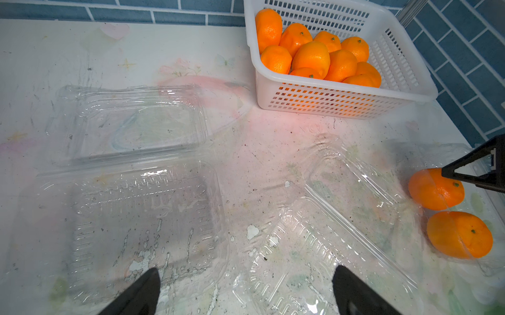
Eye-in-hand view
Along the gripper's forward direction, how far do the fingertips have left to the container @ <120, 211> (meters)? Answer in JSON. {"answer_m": 0.132}
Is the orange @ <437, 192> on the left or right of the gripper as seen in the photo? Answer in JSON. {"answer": "right"}
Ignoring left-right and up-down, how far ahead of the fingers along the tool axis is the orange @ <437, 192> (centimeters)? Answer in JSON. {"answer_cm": 19.2}
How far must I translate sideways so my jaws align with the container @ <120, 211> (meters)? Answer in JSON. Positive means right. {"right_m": -0.176}
